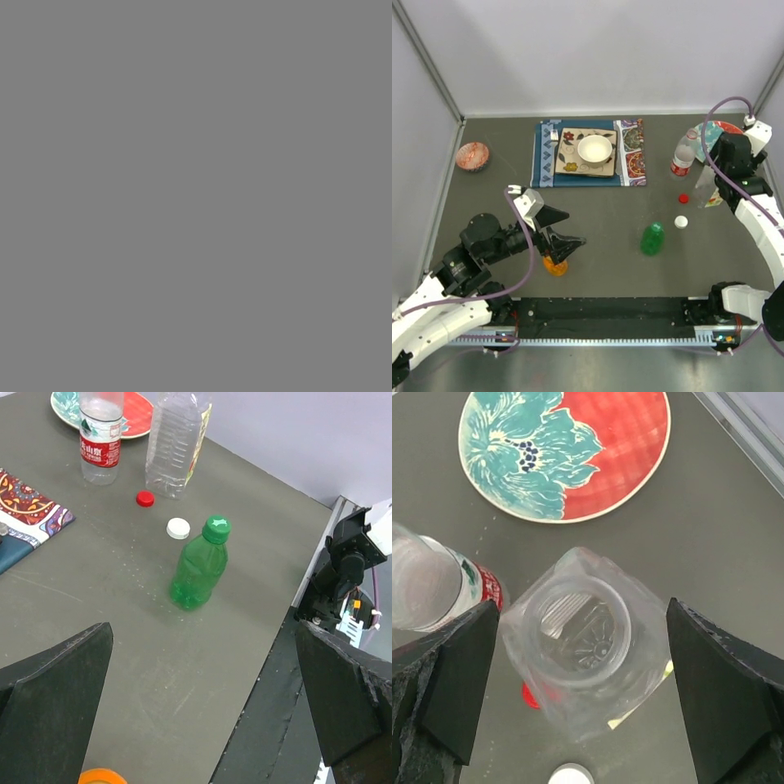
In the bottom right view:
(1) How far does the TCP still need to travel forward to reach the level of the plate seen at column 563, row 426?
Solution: 281 millimetres.
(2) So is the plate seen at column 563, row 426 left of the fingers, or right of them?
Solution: Left.
